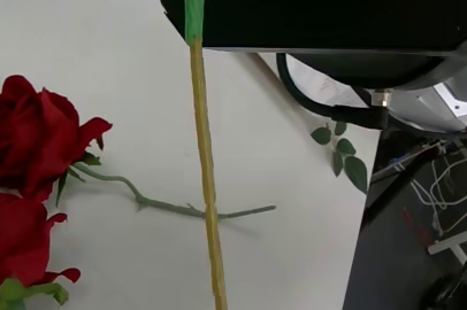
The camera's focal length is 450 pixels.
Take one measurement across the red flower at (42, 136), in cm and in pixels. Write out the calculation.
True span ≈ 7.7 cm
Endpoints: (17, 188), (62, 96)
Span in pixels = √((62 − 17)² + (188 − 96)²) = 102 px
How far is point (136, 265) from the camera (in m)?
0.39
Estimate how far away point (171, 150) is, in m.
0.48
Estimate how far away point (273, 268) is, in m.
0.52
